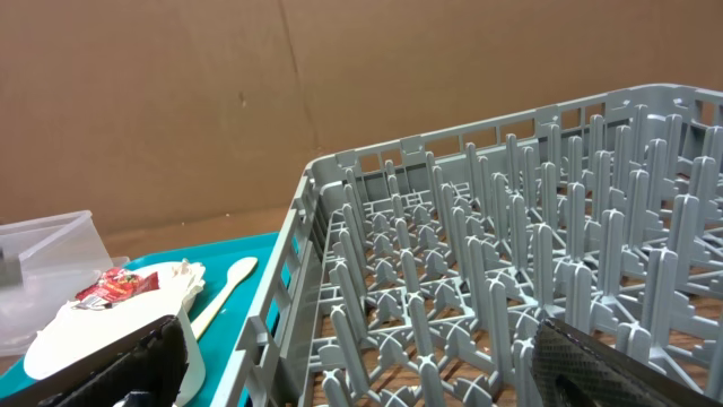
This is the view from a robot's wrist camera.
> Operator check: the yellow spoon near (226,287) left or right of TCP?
left
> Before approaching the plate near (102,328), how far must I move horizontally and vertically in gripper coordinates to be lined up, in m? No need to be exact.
0.28 m to the left, then 0.22 m down
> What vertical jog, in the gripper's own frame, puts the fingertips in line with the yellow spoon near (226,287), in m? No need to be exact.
0.21 m down
